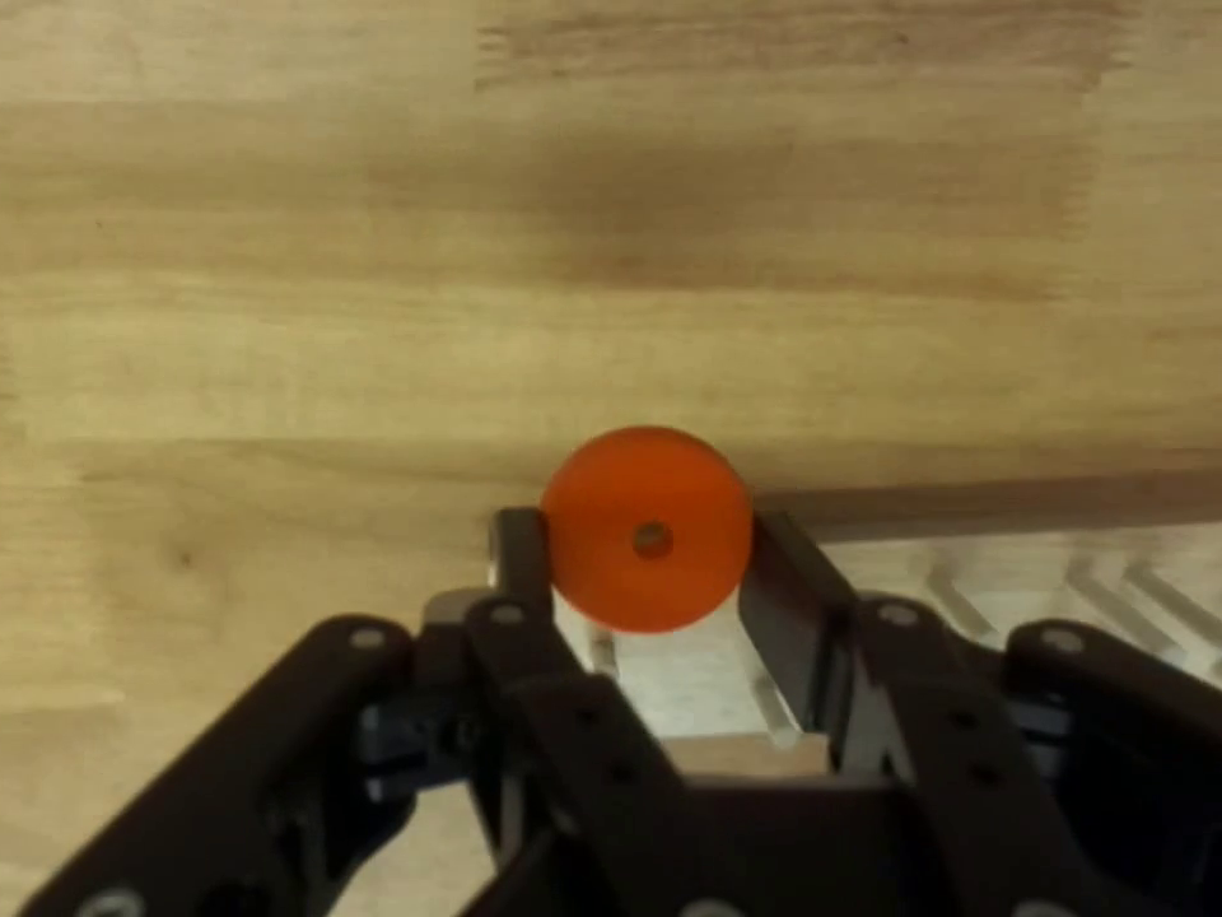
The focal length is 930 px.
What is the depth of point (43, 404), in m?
0.22
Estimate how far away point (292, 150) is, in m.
0.20
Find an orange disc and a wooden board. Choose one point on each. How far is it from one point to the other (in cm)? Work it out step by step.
Orange disc: pixel (648, 504), depth ≈ 16.3 cm
Wooden board: pixel (167, 291), depth ≈ 21.4 cm
Difference in the image plane ≈ 11.1 cm
Depth difference = 21.4 − 16.3 = 5.1 cm
Total distance = √(difference in the image plane² + depth difference²) = √(11.1² + 5.1²) = 12.2 cm
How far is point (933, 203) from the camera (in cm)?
20.4
